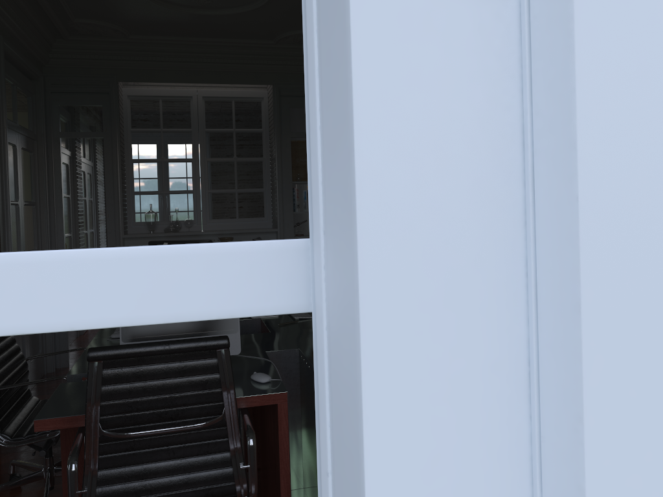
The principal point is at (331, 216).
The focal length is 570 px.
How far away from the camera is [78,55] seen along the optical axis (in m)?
5.27

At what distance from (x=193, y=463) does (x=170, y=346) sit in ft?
1.47

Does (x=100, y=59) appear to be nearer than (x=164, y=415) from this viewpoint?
No

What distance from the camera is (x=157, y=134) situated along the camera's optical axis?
230 inches

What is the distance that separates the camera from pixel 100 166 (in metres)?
8.52

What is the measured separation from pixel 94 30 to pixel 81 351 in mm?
3213

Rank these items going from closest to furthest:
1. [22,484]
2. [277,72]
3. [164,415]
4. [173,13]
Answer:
[164,415], [22,484], [173,13], [277,72]

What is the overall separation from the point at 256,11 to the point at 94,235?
192 inches

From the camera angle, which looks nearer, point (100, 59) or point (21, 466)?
point (21, 466)

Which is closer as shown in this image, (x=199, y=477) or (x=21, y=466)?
(x=199, y=477)

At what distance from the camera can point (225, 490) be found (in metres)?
1.93

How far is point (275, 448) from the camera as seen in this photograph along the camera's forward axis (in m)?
2.24

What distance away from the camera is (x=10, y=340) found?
294 cm

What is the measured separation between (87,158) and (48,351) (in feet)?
11.4

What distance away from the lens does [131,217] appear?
19.0 ft

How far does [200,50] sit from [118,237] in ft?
6.36

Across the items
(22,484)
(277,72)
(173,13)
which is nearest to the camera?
(22,484)

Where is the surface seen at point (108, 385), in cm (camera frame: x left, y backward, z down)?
(68, -175, 52)

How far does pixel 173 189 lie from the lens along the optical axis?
19.3 feet

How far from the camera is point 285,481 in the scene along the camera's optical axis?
2.15 m

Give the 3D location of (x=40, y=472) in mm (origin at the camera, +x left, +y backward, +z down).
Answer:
(1430, -2818, 1260)

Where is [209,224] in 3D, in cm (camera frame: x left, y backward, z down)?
(127, -598, 8)

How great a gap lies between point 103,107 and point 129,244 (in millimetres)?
1335
